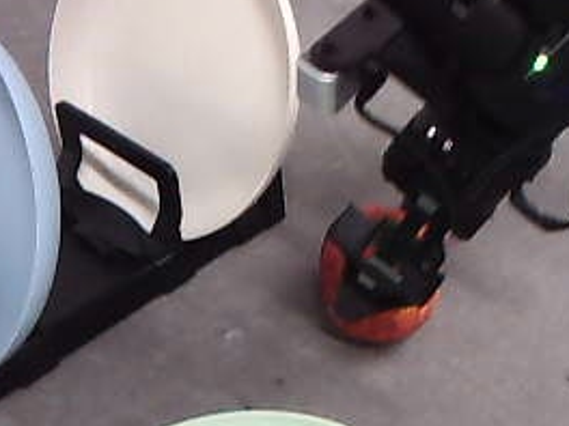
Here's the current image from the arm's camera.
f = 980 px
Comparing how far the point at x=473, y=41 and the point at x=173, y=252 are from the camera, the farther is the point at x=173, y=252.
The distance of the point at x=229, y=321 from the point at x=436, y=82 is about 21.2cm.
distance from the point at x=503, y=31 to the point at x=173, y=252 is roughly 26.6cm
